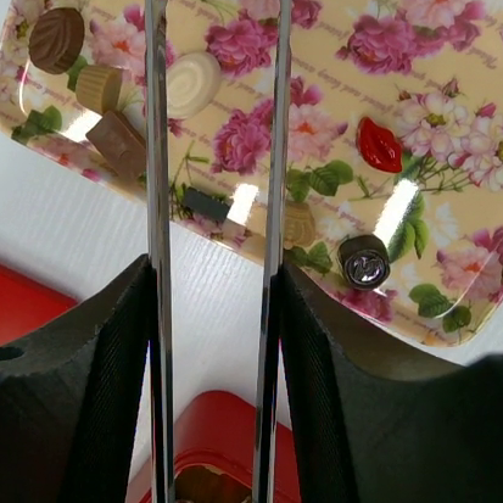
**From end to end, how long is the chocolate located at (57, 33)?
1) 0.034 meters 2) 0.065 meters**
1

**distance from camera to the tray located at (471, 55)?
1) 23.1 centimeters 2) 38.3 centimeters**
1

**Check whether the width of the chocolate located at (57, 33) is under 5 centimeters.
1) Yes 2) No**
1

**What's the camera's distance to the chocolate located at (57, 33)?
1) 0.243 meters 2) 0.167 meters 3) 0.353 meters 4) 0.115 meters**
1

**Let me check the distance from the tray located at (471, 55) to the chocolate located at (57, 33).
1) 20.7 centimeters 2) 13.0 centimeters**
1

